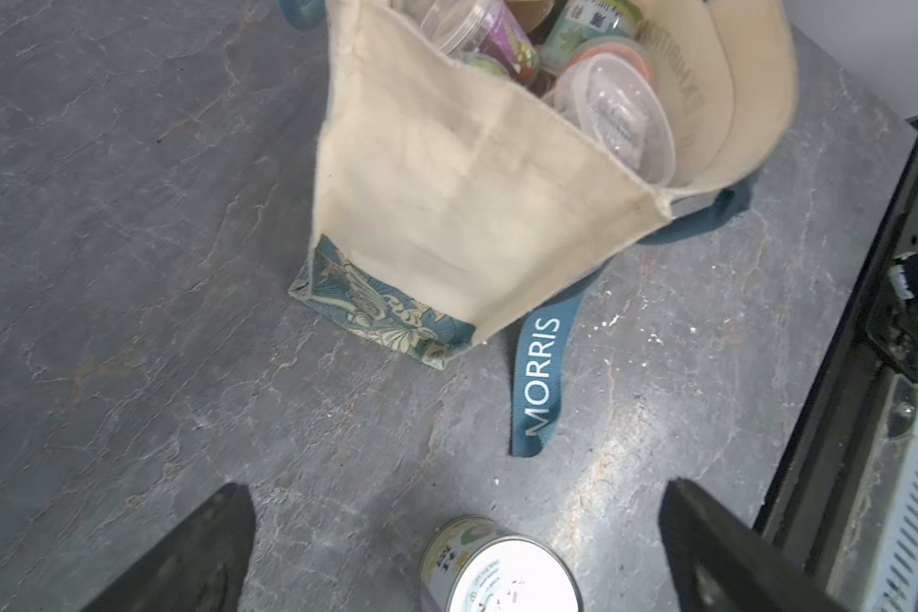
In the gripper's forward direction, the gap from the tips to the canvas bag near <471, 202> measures 11cm.
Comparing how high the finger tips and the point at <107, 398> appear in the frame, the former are lower.
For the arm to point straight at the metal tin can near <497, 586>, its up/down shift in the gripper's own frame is 16cm down.
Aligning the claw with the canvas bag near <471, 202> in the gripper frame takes 1cm right and 2cm up.
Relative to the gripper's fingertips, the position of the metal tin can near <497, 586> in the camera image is lower.
